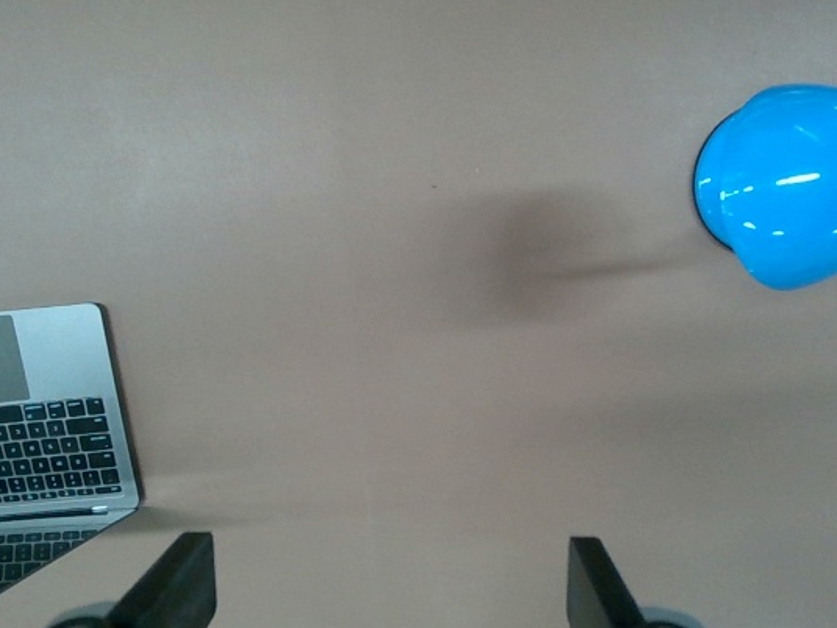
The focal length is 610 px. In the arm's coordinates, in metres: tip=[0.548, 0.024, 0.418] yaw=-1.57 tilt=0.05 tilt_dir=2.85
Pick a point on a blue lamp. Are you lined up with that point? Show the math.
Blue lamp: at (812, 174)
Going straight down, the gripper lands at: (426, 320)
Offset right in the image ≈ 0.214 m
Offset up in the image ≈ 0.113 m
Image right, in the arm's axes = (cos(yaw), sin(yaw)) = (cos(-1.57), sin(-1.57)) = (0.001, -1.000)
Image up, in the arm's axes = (-sin(yaw), cos(yaw)) = (1.000, 0.001)
Move = offset right * image right + offset up * image up = 0.214 * (0.001, -1.000) + 0.113 * (1.000, 0.001) = (0.113, -0.214) m
Goal = tip + move = (0.548, 0.024) + (0.113, -0.214) = (0.661, -0.190) m
Distance to move = sqrt(0.113^2 + (-0.214)^2) = 0.242 m
Lined up (within 0.02 m)? 0.242 >= 0.02, so no
